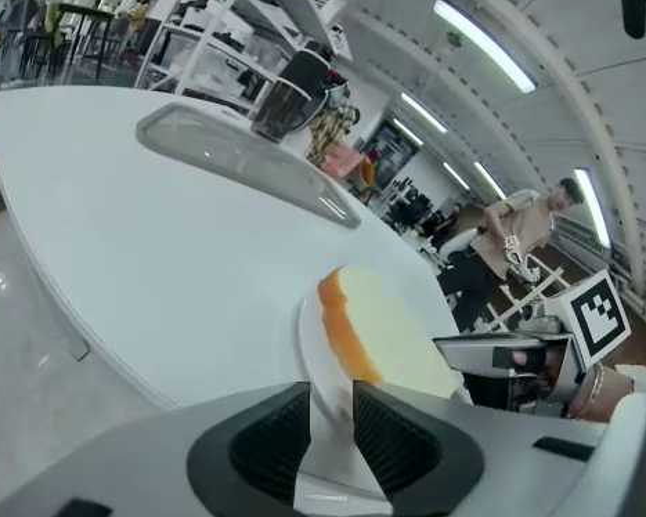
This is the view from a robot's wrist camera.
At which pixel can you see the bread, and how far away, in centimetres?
(379, 337), 13 centimetres
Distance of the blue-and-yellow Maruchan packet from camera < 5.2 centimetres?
No blue-and-yellow Maruchan packet in view
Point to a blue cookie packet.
Not in frame
